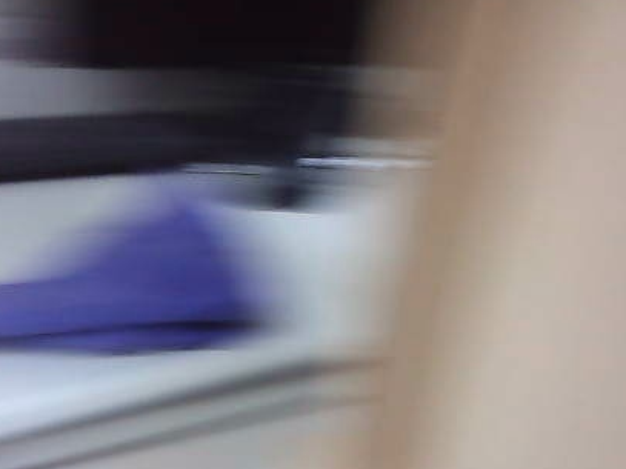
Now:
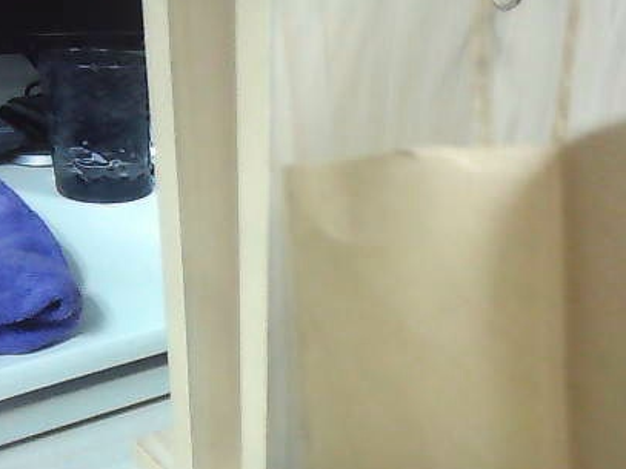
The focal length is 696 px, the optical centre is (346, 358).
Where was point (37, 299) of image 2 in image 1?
[212, 300]
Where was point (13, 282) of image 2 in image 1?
[191, 283]
